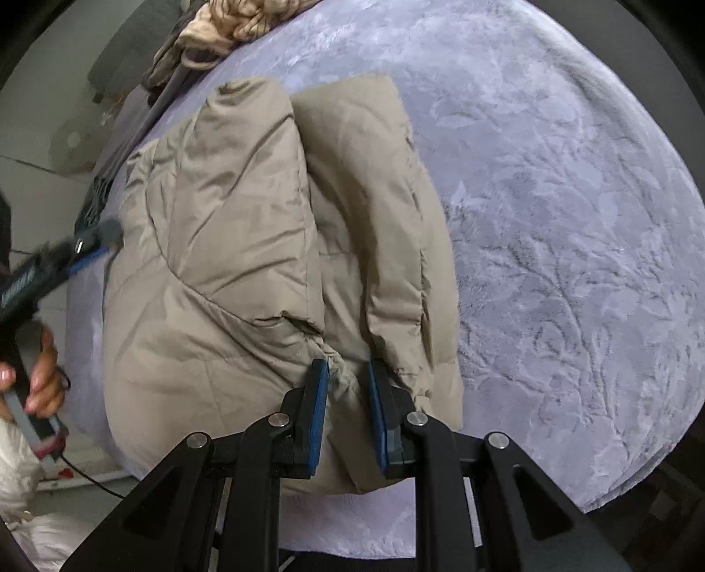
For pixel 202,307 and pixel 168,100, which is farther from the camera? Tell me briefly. Pixel 168,100, I'd say.
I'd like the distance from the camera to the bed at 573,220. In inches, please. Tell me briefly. 5.3 inches from the camera.
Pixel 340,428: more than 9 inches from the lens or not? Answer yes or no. No.
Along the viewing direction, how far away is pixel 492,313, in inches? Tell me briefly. I'd estimate 6.1 inches.
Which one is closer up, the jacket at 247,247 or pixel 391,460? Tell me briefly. That's pixel 391,460.
